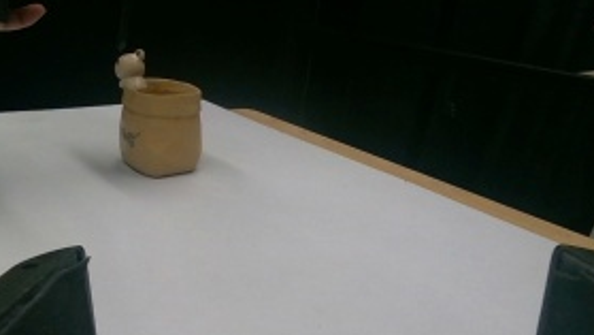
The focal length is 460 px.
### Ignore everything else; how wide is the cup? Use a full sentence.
The breadth of the cup is about 72 millimeters.

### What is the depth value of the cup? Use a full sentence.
From where the picture was taken, the cup is about 423 millimeters away.

